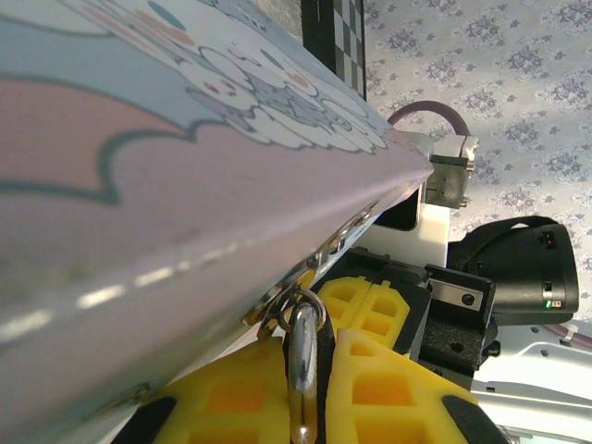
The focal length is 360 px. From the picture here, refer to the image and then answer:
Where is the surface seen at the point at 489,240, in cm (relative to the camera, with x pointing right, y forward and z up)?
(12.4, 23.6, -1.1)

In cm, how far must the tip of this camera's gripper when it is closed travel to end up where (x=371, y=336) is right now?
5.3

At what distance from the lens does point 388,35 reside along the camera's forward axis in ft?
2.13

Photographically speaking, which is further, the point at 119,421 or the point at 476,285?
the point at 476,285

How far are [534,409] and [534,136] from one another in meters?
0.45

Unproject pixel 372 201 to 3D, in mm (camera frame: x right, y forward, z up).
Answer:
(20, 100, 6)

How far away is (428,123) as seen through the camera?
66.0cm

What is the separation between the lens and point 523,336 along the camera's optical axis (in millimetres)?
285

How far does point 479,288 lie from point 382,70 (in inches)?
23.06

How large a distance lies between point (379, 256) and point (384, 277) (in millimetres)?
23

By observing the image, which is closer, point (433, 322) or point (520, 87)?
point (433, 322)

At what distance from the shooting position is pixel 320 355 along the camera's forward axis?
0.08 m

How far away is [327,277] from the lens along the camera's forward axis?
171 millimetres

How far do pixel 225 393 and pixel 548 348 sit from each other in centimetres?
30.5

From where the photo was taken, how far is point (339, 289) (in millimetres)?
161

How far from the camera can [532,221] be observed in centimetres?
23.9

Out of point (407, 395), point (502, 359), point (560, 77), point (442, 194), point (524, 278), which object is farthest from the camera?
point (560, 77)

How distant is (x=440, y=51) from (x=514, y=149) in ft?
0.70

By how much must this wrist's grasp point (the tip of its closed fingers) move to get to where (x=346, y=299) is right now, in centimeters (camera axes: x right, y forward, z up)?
(1.9, 6.5, 0.2)

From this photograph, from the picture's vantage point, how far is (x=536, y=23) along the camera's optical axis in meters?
0.57

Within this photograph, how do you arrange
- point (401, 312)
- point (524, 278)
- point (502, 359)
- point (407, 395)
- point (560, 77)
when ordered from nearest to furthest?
point (407, 395)
point (401, 312)
point (524, 278)
point (502, 359)
point (560, 77)

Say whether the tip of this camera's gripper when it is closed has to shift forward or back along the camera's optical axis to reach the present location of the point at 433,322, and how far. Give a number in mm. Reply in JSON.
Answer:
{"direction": "forward", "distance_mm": 89}

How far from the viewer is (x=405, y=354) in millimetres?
131

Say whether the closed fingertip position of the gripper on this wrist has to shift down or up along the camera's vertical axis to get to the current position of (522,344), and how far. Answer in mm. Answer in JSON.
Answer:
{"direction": "down", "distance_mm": 61}

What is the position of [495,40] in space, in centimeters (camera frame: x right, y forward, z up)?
(32.4, 59.7, 30.3)

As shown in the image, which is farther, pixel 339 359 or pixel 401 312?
pixel 401 312

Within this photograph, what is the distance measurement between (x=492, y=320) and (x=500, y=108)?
0.49 m
